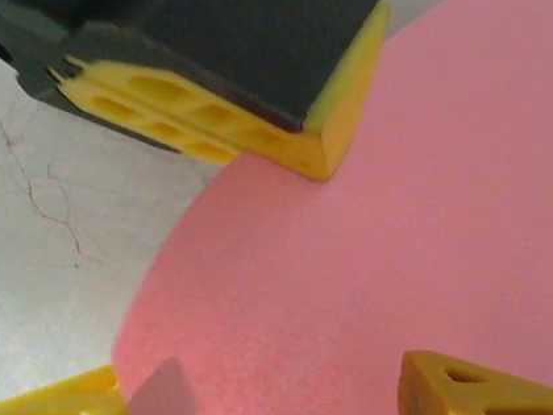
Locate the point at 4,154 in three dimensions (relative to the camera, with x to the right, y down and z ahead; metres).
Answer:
(-0.097, -0.019, 0.183)

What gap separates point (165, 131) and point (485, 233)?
0.311 feet

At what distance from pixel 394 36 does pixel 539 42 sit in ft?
0.162

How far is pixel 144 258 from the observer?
165 mm

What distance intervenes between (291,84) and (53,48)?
0.123 ft

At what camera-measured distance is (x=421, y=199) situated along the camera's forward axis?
0.479ft

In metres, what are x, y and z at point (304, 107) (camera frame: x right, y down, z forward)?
(0.005, -0.017, 0.086)

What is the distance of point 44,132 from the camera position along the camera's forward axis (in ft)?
0.604

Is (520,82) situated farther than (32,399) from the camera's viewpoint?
Yes

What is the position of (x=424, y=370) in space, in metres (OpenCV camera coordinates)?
(0.023, 0.025, 0.082)

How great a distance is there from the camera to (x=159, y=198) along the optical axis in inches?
6.75

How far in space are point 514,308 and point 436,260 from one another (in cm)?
2.6

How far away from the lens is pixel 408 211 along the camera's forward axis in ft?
0.471

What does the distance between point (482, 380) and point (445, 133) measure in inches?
3.64

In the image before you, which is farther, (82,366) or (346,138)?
(82,366)

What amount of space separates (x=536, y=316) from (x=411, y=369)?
77 millimetres

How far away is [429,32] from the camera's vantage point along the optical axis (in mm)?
171

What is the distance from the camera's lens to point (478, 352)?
0.457 ft

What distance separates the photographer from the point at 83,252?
168 mm

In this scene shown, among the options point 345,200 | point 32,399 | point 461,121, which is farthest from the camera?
point 461,121

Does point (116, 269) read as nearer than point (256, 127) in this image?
No

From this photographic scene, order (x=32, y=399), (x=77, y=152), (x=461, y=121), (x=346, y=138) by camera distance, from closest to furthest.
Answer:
(x=32, y=399)
(x=346, y=138)
(x=461, y=121)
(x=77, y=152)

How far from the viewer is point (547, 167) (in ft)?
0.514
